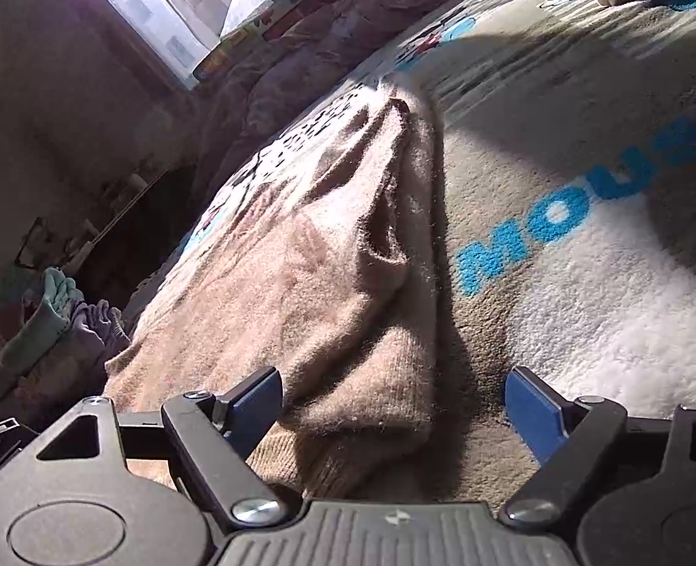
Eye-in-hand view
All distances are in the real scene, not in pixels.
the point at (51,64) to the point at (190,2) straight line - 0.85 m
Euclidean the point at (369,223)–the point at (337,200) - 0.10 m
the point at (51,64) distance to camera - 1.81 m
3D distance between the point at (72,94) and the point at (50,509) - 2.47 m
